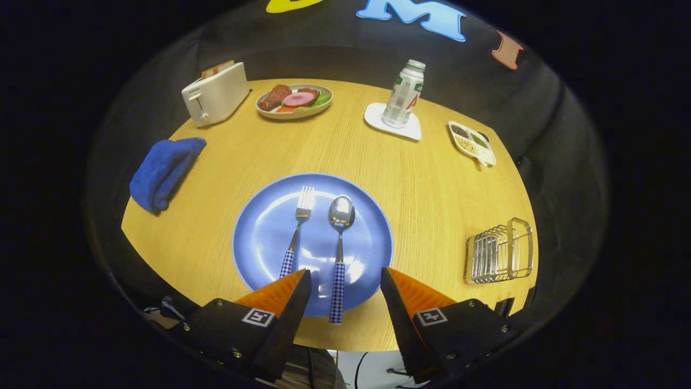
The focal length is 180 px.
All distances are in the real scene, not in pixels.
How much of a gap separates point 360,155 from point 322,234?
0.583ft

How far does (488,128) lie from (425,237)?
2.297ft

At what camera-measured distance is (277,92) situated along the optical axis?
13.78 inches

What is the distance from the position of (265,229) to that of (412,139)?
1.162ft

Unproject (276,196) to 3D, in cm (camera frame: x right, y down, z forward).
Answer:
(-10.3, -0.7, 23.2)

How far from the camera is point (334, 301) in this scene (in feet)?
0.51

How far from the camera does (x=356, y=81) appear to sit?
510 mm

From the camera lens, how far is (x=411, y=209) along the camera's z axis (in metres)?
0.26

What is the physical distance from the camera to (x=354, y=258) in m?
0.21

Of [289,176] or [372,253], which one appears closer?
[372,253]

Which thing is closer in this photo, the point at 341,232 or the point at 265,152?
the point at 341,232

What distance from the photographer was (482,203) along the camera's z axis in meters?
0.29

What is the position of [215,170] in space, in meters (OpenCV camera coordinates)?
(-0.249, -0.066, 0.255)

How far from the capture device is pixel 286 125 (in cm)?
33.4

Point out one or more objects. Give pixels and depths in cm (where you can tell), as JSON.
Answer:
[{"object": "spoon", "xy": [340, 237], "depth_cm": 21.9}, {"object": "fork", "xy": [298, 229], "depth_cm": 21.6}, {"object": "wire cutlery holder", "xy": [500, 251]}, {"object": "blue plate", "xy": [259, 237], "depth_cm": 20.2}]

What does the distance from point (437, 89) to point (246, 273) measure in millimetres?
774

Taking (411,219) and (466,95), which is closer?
(411,219)

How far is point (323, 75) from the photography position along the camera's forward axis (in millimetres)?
498
